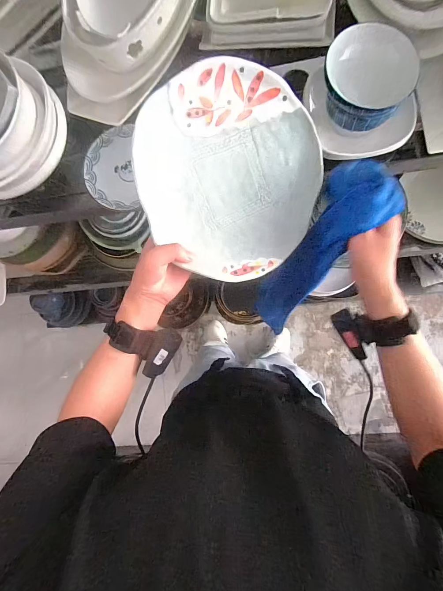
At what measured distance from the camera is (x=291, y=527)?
205 mm

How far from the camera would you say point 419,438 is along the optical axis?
0.34 metres

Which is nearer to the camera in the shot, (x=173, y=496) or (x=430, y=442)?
(x=173, y=496)

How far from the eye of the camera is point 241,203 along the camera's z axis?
1.258 feet

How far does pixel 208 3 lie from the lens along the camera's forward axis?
50.8 cm

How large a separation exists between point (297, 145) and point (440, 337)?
4.701ft

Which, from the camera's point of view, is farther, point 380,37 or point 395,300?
point 380,37

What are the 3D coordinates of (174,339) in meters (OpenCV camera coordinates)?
(-0.065, 0.061, 0.390)

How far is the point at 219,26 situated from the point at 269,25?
8.7 centimetres

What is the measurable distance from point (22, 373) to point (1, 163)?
6.139 ft

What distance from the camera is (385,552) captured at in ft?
0.63

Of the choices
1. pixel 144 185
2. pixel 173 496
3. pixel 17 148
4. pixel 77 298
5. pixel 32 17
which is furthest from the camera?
pixel 77 298

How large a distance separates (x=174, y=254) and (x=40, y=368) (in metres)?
2.09

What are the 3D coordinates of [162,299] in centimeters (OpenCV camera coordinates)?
(-8.1, 0.5, 39.2)

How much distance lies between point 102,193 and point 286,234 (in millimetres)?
379

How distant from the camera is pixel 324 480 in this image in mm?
246

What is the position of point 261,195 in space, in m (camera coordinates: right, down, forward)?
(0.054, -0.136, 0.388)

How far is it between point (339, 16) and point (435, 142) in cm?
29.4

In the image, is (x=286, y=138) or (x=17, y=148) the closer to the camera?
(x=286, y=138)

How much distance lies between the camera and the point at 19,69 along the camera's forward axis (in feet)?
1.54

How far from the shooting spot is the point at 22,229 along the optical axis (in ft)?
2.48

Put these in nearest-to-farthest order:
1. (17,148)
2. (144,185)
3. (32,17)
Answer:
1. (144,185)
2. (17,148)
3. (32,17)

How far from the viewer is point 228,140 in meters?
0.36
